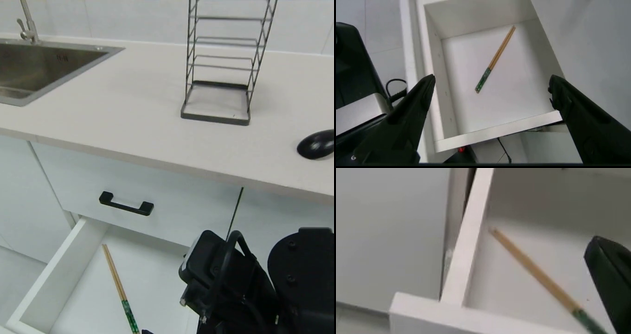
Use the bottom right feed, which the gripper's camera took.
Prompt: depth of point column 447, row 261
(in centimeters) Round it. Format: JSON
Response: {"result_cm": 55}

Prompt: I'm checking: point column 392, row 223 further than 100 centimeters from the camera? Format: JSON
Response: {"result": false}

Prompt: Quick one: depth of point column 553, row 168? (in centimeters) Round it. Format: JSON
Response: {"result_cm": 65}

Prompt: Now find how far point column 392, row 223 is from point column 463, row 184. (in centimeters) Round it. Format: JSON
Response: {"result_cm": 13}

